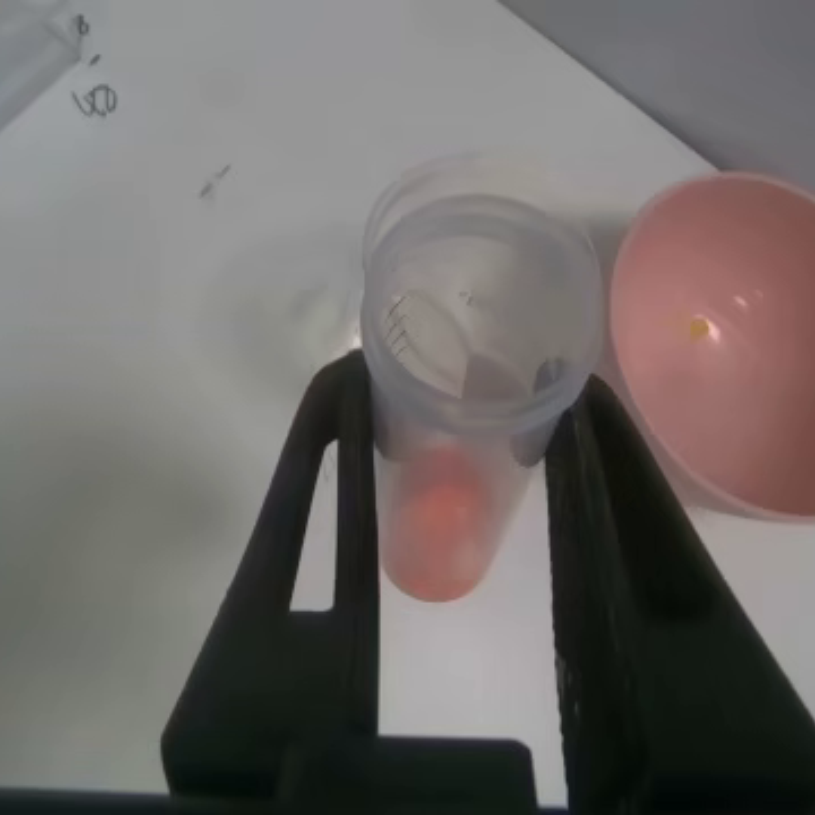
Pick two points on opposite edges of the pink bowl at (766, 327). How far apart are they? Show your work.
True size ≈ 14.7 cm
Edge pixels: (726, 174), (811, 517)
Size in pixels = √((811 - 726)² + (517 - 174)²) = 353 px
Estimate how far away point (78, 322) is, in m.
0.300
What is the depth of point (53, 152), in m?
0.317
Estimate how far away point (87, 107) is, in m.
0.325
